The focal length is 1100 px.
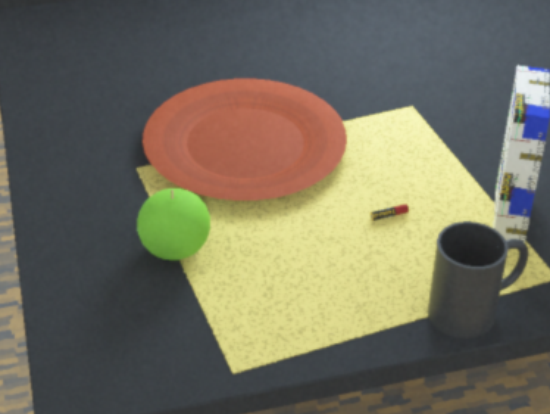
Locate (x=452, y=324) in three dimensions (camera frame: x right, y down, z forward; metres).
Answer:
(0.174, 0.116, 1.082)

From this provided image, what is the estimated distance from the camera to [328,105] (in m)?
1.370

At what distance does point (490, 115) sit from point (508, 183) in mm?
252

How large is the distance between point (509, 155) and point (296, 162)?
274 mm

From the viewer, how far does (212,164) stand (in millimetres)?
1293

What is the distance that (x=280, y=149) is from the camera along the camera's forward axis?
4.317 ft

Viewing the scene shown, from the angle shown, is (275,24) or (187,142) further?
(275,24)

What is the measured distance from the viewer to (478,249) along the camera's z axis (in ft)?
3.599

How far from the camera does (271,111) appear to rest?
1.376 m

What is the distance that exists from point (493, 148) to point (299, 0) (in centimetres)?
42.3

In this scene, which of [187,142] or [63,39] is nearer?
[187,142]

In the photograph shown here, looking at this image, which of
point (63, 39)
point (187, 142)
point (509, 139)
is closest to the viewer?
point (509, 139)

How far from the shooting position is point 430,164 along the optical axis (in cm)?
130.4

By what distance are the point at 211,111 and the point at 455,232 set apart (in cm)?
41.3

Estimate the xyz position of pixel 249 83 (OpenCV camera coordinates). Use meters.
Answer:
(-0.033, -0.159, 1.407)

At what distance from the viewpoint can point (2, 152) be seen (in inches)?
112.79

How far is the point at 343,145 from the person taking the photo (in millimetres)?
1307

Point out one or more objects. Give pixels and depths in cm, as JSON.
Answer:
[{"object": "box", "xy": [522, 152], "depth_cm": 112.2}, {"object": "plate", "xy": [244, 139], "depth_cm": 133.1}, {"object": "mug", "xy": [465, 288], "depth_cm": 104.6}]
